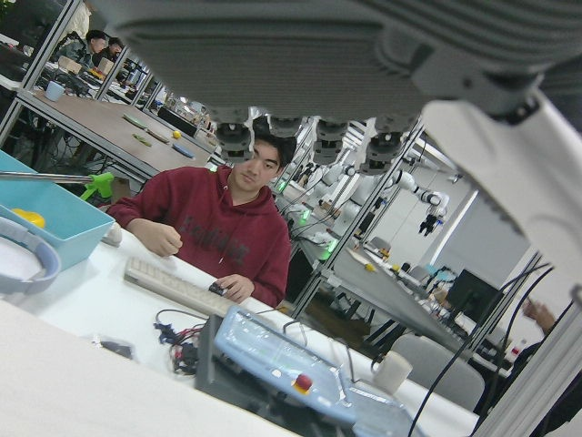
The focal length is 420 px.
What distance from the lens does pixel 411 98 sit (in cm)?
9.3

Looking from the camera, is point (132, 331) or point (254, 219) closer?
point (132, 331)

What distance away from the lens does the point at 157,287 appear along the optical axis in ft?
3.24

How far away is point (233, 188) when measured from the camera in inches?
57.10

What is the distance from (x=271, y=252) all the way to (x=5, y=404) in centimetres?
110.0

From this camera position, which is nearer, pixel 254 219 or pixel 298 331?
pixel 298 331

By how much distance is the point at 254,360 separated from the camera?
751mm

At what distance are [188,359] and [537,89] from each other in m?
0.80

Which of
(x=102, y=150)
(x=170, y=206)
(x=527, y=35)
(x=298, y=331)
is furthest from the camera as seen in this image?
(x=102, y=150)

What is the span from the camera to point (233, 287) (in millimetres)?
1200

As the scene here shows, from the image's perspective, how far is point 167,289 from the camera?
995 millimetres

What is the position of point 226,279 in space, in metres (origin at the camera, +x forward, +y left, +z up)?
(1.222, 0.191, -0.181)

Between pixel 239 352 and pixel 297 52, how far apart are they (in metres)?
0.72

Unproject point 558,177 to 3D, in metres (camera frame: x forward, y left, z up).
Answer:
(0.090, -0.057, 0.008)

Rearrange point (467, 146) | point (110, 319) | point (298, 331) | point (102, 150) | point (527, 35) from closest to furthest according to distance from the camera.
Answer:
point (527, 35) < point (467, 146) < point (110, 319) < point (298, 331) < point (102, 150)

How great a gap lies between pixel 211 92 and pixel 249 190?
53.35 inches

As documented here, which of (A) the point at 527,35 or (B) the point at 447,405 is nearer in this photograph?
(A) the point at 527,35

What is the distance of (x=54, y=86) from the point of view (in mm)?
2158

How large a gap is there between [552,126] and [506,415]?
32.49 inches

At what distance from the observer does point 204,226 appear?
1.41m

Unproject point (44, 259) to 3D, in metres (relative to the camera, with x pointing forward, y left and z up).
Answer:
(0.690, 0.408, -0.069)

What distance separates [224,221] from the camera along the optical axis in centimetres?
142.6

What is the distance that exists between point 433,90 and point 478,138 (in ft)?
0.06
